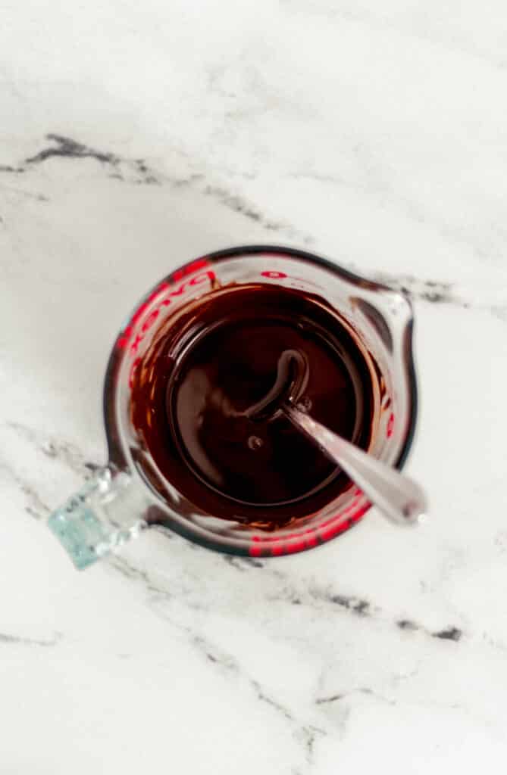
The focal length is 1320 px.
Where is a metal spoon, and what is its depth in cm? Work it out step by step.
Pixel: (340, 449)
Edge pixels: (275, 383), (419, 519)
Span in the image = sqrt((419 - 275)^2 + (519 - 383)^2) = 198 px
Physical span: about 6.7 cm
Distance from the camera = focal length * physical span / span in the image = 1320 * 6.7 / 198 = 44.7 cm
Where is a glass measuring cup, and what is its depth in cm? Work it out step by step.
Pixel: (135, 465)
Edge pixels: (64, 543), (399, 292)
Span in the image = sqrt((399 - 64)^2 + (543 - 292)^2) = 419 px
Physical span: about 15.6 cm
Distance from the camera = focal length * physical span / span in the image = 1320 * 15.6 / 419 = 49.1 cm
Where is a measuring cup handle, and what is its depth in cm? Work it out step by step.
Pixel: (96, 518)
Edge pixels: (68, 554), (129, 475)
Span in the image = sqrt((129 - 68)^2 + (554 - 475)^2) = 100 px
Physical span: about 3.6 cm
Distance from the camera = focal length * physical span / span in the image = 1320 * 3.6 / 100 = 47.5 cm
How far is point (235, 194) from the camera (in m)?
0.55
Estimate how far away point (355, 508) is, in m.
0.49
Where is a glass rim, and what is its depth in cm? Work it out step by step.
Pixel: (289, 533)
Edge pixels: (212, 546), (310, 253)
Span in the image = sqrt((310 - 212)^2 + (546 - 253)^2) = 309 px
Physical span: about 11.4 cm
Distance from the camera = focal length * physical span / span in the image = 1320 * 11.4 / 309 = 48.7 cm
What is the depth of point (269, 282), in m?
0.53
